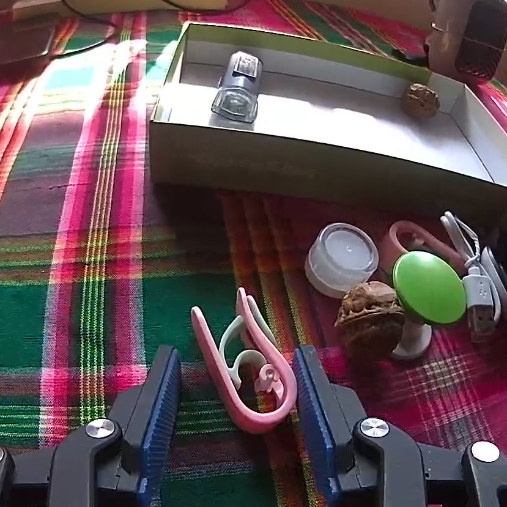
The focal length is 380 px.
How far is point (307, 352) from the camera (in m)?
0.112
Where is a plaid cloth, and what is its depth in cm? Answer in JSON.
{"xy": [2, 271], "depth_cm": 14.0}
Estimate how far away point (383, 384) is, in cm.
13.3
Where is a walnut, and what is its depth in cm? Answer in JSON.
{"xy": [369, 323], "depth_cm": 11.8}
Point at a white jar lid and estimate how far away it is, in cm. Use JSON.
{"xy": [342, 257], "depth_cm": 14.5}
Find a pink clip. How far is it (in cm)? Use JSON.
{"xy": [277, 378], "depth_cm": 12.0}
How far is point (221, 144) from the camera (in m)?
0.159
